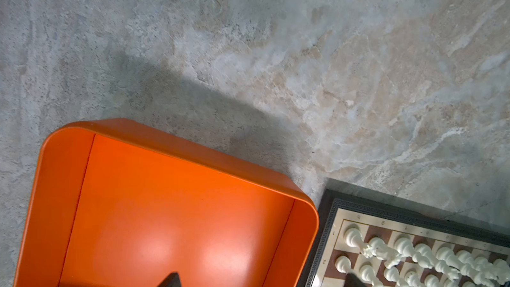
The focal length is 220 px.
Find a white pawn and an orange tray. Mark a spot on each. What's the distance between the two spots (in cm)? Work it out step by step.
White pawn: at (403, 245), depth ≈ 22.9 cm
Orange tray: at (145, 205), depth ≈ 19.2 cm
Difference across the image ≈ 25.8 cm
Depth difference = 22.9 - 19.2 = 3.7 cm
Distance = √(difference across the image² + depth difference²) = √(25.8² + 3.7²) = 26.1 cm
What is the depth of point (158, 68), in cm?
17.6
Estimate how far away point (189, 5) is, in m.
0.171
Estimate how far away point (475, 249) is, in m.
0.264
